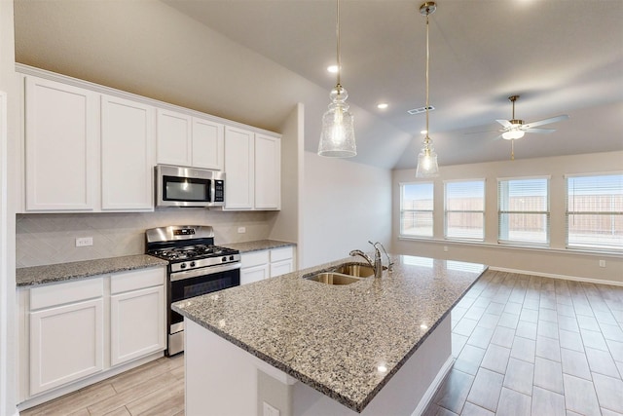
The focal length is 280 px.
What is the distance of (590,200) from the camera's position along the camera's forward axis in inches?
211

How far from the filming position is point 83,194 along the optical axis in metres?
2.39

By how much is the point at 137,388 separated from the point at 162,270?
961mm

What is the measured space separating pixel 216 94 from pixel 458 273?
3.19 meters

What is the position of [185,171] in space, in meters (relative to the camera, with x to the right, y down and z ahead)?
(-1.39, -0.40, 3.04)

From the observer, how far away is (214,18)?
2492 millimetres

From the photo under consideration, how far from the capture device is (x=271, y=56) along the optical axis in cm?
311

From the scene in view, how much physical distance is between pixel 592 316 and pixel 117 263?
19.0ft

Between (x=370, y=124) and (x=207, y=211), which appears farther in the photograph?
(x=370, y=124)

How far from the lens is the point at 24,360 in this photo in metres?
1.95

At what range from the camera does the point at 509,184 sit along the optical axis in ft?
20.4

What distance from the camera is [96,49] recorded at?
2.42 meters

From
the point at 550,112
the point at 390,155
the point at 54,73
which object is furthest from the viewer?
the point at 390,155

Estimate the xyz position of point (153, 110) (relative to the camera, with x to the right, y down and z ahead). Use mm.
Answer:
(-1625, -1000, 2826)

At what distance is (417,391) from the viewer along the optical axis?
1957 millimetres

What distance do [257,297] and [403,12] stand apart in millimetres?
2556

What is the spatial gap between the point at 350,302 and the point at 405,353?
55cm

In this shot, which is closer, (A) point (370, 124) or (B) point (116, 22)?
(B) point (116, 22)

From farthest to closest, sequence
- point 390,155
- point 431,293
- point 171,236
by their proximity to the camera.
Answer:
point 390,155 → point 171,236 → point 431,293

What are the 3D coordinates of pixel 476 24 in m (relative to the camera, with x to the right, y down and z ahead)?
(1.50, -1.66, 2.49)

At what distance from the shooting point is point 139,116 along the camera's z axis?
2.73 meters

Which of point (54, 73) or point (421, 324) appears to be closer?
point (421, 324)

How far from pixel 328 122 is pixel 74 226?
103 inches
